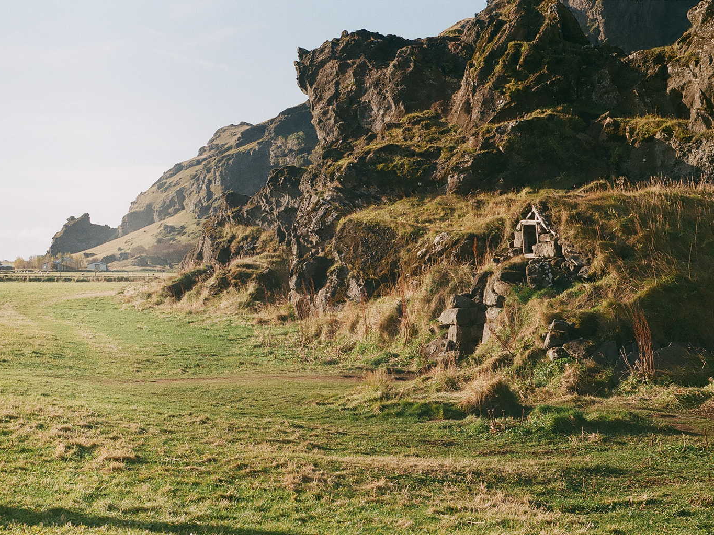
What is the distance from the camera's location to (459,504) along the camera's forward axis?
27.4 ft

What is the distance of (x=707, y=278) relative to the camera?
55.2 ft

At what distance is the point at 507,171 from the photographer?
31642mm

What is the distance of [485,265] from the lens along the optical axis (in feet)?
74.0

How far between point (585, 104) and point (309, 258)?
21384 mm

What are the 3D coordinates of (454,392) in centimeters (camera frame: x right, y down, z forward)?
(315, 403, 1619)

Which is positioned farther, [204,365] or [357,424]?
[204,365]

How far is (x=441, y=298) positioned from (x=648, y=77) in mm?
21008

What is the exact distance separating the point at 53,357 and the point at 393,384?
50.5ft

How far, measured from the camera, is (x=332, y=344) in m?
25.6

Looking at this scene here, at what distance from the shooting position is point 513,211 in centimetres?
2383

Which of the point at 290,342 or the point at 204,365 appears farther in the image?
the point at 290,342

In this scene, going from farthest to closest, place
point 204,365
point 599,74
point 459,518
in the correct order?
point 599,74
point 204,365
point 459,518

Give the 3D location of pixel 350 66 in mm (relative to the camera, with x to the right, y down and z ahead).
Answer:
(-709, -21857, 54707)

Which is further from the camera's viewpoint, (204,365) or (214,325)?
(214,325)

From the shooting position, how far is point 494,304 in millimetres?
19911

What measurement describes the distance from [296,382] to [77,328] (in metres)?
19.8

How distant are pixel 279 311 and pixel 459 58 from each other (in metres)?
29.8

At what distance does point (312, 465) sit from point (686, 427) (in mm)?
8618

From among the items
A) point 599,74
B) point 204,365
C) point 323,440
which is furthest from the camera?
point 599,74

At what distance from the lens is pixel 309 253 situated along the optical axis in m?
35.7

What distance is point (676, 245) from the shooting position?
18.4 meters

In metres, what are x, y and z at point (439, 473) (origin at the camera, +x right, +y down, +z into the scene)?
(1.61, 4.01, 9.78)
